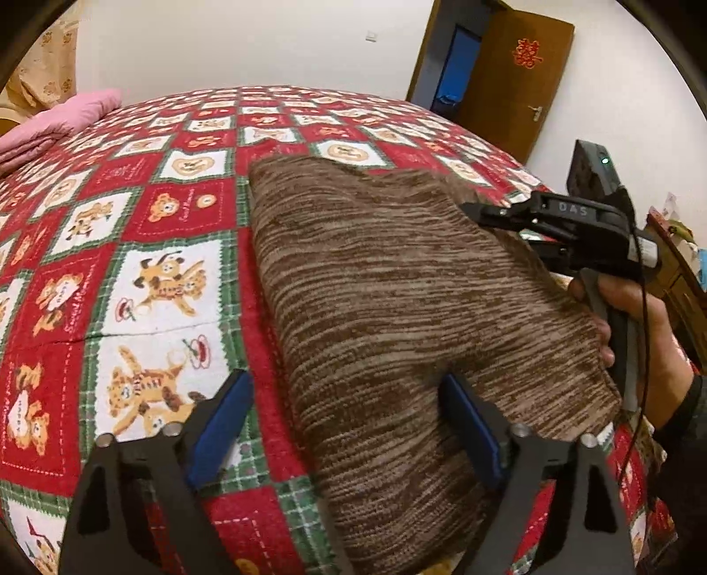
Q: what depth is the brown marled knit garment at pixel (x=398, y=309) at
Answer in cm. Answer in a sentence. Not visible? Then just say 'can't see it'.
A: It's roughly 11.3 centimetres from the lens.
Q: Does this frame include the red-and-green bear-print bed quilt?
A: yes
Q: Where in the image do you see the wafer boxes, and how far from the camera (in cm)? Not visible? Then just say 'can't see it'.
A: can't see it
